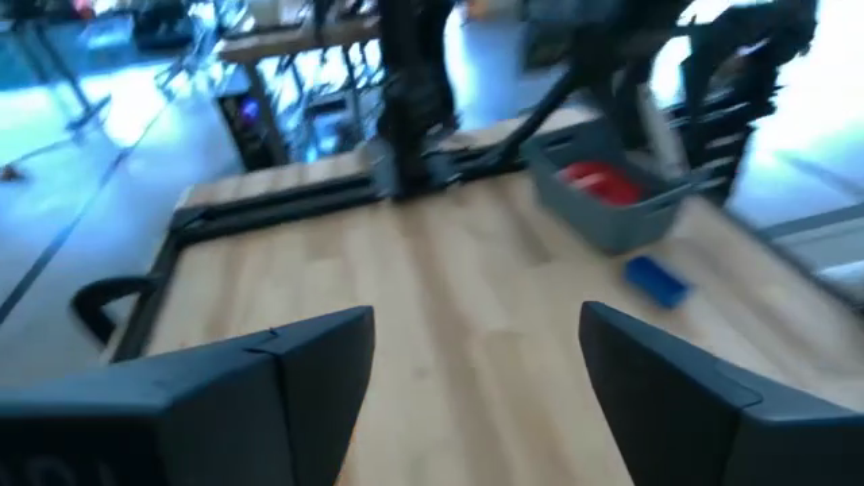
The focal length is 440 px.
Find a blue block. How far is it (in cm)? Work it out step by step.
Position in the image: (664, 288)
Opposite edges: (628, 262), (682, 300)
Span in the image = √((682 − 628)² + (300 − 262)²) = 66 px
Actual span ≈ 6.8 cm
Distance from the camera = focal length × actual span ÷ span in the image = 440 × 6.8 ÷ 66 = 45.3 cm
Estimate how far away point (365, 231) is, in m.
0.622
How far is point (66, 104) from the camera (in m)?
3.701
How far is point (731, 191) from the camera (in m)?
0.810
